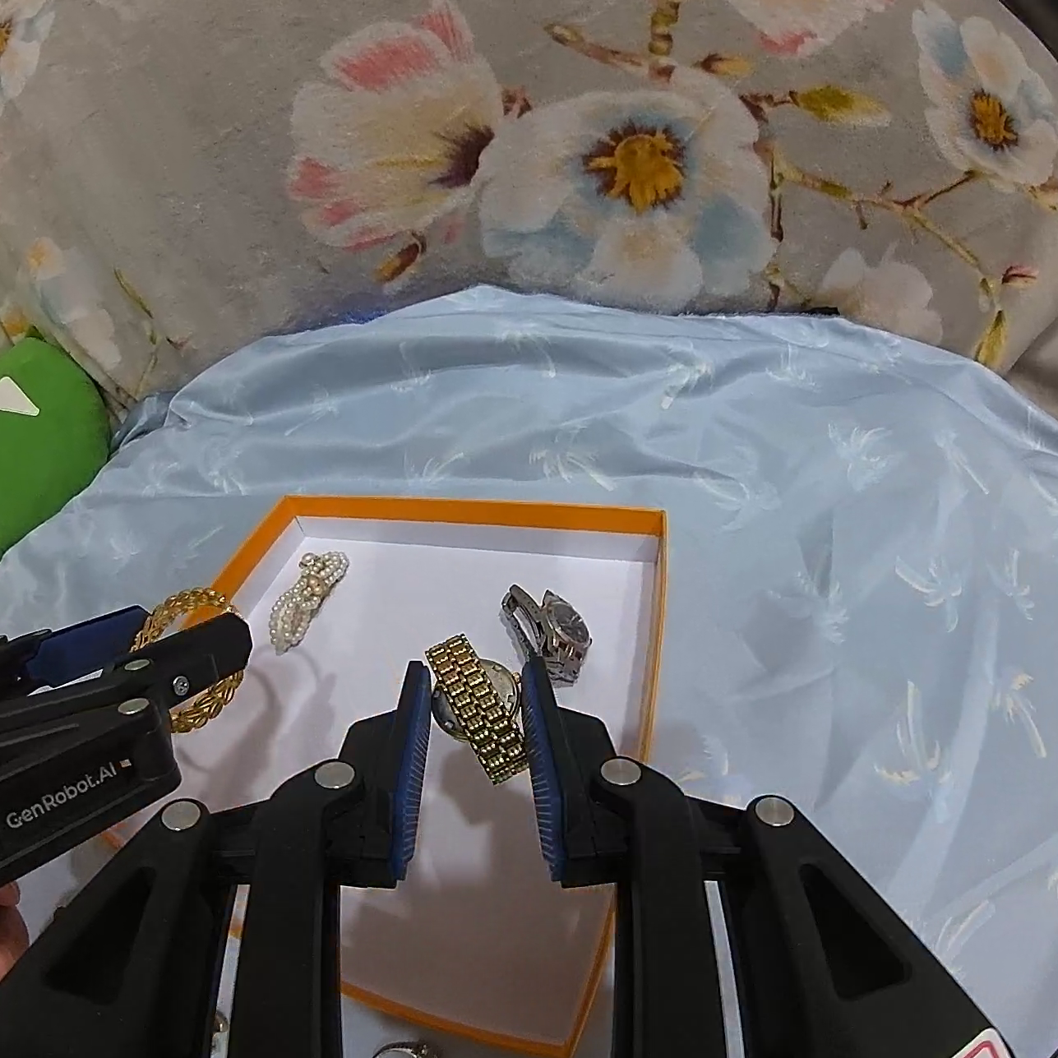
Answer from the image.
Is it true that the gold watch at pixel x=489, y=725 is closer to the camera than the silver watch at pixel x=557, y=632?
Answer: Yes
With the camera turning rightward, would whatever is at the centre of the current view leave the shot earlier or later than the cloth at pixel x=895, y=639?
Answer: Earlier
Pulled directly away from the camera, would the gold watch at pixel x=489, y=725 lead the way ahead of the silver watch at pixel x=557, y=632?
Answer: No
Which half of the frame is the better place to drop a tool that must not touch the part of the cloth at pixel x=895, y=639, left or right?
Answer: Left
